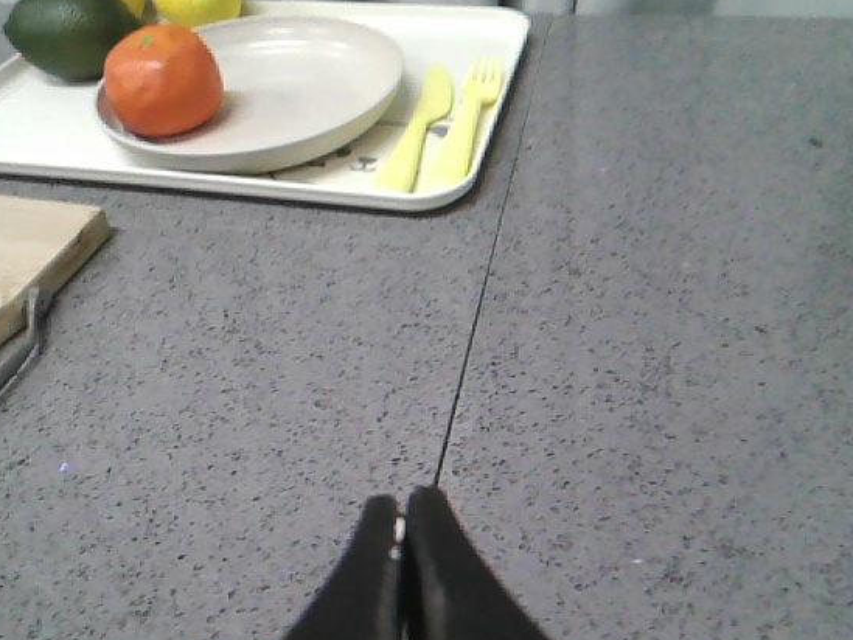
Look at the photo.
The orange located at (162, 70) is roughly 6.9 centimetres across.
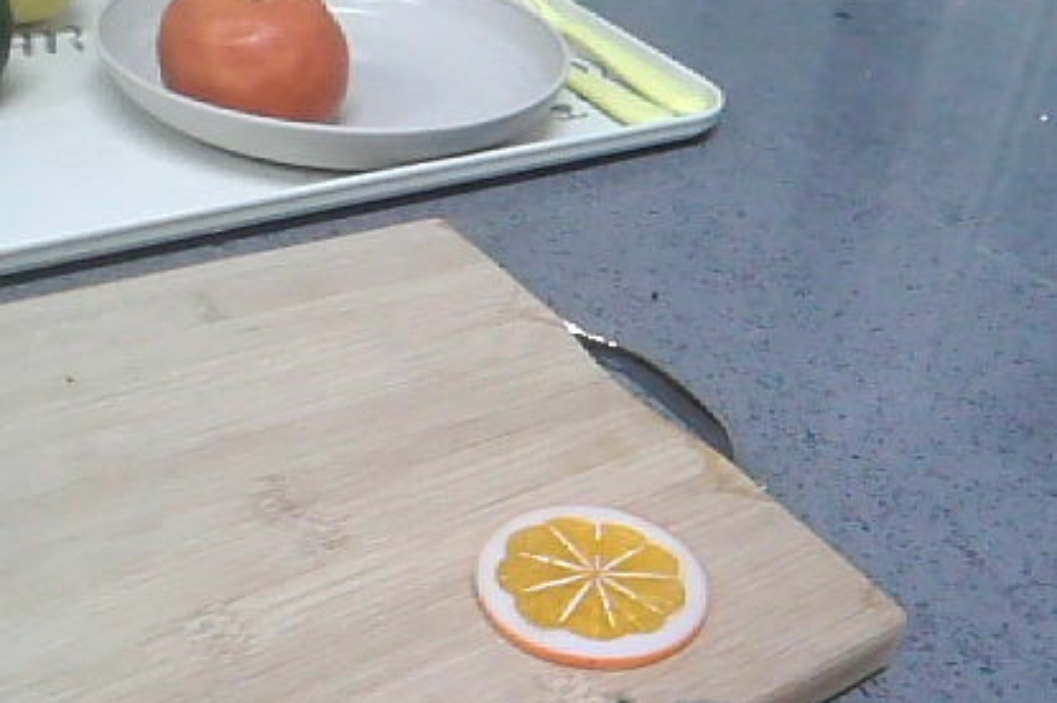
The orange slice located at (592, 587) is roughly 5.7 centimetres across.
